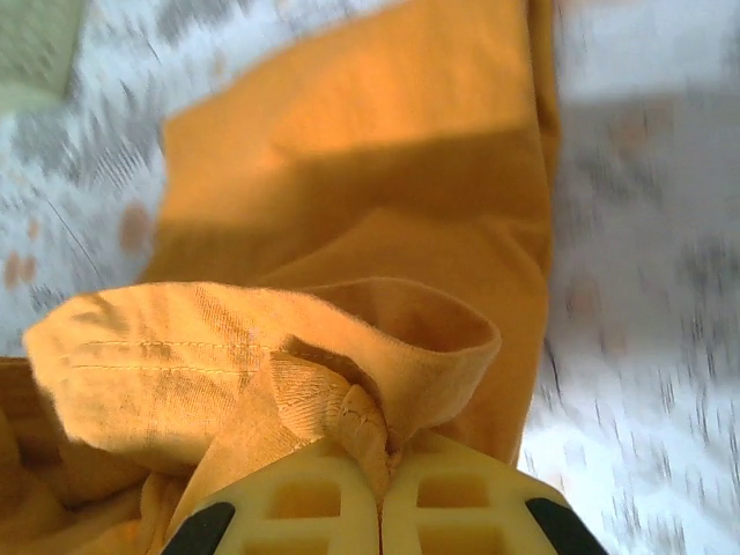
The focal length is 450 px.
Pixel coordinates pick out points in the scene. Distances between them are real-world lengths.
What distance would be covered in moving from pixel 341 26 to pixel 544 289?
0.172m

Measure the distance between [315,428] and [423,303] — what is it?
0.112 feet

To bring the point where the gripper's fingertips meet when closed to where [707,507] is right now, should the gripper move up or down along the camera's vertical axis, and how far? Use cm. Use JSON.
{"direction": "down", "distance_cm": 3.5}

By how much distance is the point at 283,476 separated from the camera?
7.1cm

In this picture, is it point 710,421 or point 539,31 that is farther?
point 539,31

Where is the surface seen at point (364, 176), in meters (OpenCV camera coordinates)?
(-0.004, -0.045, 0.203)

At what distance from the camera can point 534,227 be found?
16.5 centimetres

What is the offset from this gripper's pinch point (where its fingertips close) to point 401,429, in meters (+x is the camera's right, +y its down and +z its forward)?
(0.004, -0.008, -0.012)

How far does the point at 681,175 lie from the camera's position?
150mm

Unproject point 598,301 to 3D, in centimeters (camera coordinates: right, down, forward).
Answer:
(8.0, 0.9, 16.0)

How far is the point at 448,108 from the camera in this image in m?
0.185

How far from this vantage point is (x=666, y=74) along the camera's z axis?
15.6 cm

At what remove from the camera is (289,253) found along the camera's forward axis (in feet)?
0.716

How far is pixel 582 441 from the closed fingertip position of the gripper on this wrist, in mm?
99

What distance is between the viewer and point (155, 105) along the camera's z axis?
0.333 m

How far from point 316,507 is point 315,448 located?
10mm

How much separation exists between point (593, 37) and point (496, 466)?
169mm

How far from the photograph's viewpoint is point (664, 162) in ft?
0.503

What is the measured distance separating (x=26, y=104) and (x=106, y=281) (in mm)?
241

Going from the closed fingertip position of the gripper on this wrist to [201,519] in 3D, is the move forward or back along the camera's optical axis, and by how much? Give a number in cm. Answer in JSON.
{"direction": "back", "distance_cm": 3.4}

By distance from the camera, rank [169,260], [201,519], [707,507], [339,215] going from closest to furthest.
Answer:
[201,519] < [707,507] < [339,215] < [169,260]

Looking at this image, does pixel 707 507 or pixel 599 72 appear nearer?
pixel 707 507

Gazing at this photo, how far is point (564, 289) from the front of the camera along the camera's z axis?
0.166 metres

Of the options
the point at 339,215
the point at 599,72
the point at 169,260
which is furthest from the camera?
the point at 169,260

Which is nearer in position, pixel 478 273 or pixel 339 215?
pixel 478 273

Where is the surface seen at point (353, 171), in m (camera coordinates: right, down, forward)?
(-0.009, -0.048, 0.206)

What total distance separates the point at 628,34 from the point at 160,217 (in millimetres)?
266
